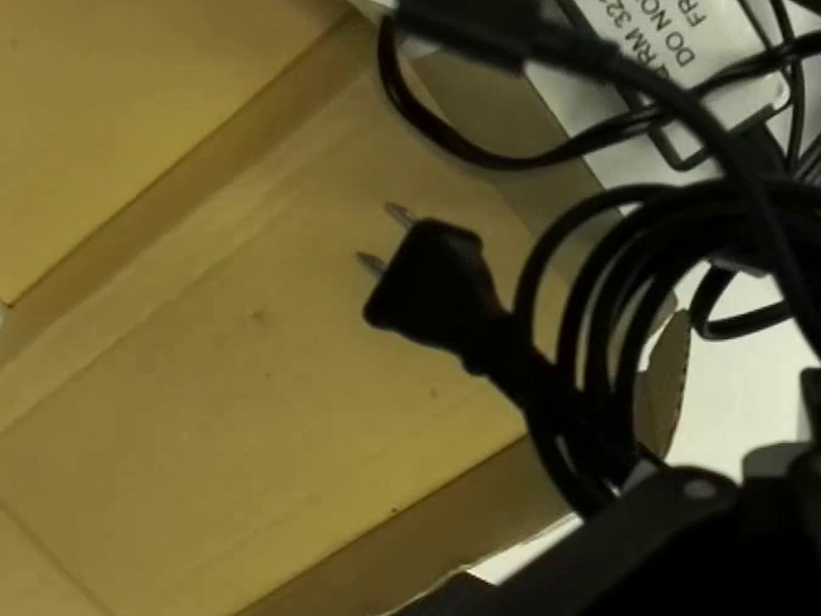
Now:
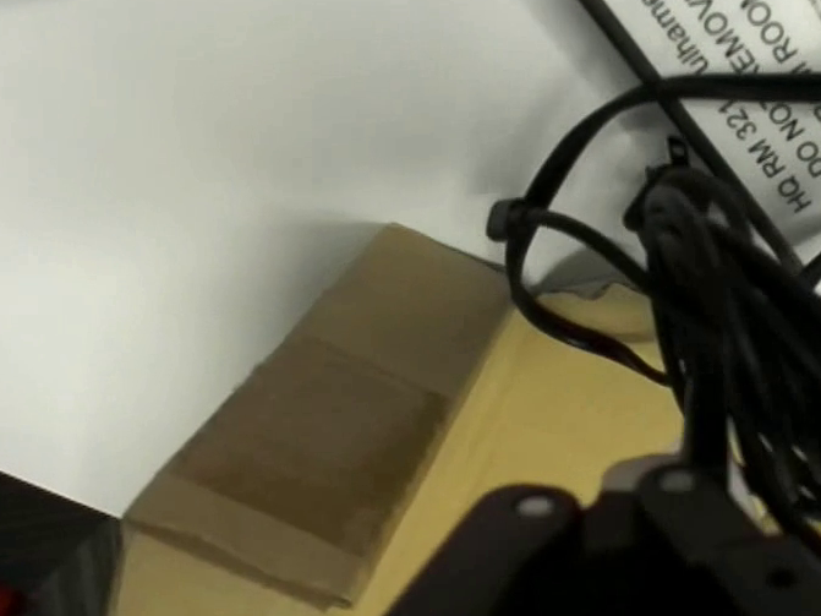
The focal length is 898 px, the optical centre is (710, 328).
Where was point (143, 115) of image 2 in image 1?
out of view
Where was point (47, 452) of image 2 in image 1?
out of view
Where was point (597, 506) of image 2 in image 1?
on the gripper
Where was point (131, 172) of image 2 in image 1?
out of view
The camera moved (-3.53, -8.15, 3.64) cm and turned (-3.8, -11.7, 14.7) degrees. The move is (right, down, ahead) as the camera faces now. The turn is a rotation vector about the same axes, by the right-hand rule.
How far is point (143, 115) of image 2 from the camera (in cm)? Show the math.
In image 1: out of view, so can't triangulate
Depth ~ 24.4 cm
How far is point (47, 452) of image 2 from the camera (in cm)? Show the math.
In image 1: out of view, so can't triangulate
Depth ~ 31.2 cm
